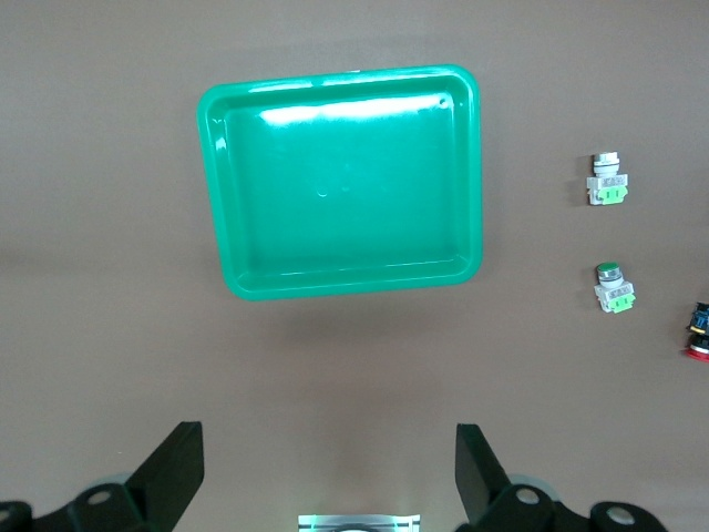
Estimate the camera's range to the point at [369, 463]. Answer in centimetres. Just the number. 65.9
how far away is the point at [328, 476] from the camera in this shot
Answer in centimetres. Just the number. 66.5
Okay, the point at [198, 169] versus the point at [263, 417]: which one's closer to the camera? point at [198, 169]
Is the point at [604, 331] less than 40 cm away from where the picture was taken? Return a boolean. False
distance from camera to the point at [433, 259] (centimetres)? Just the number. 57.7
Say the depth of the point at [343, 166]. Answer in centimetres. Just the number. 54.5
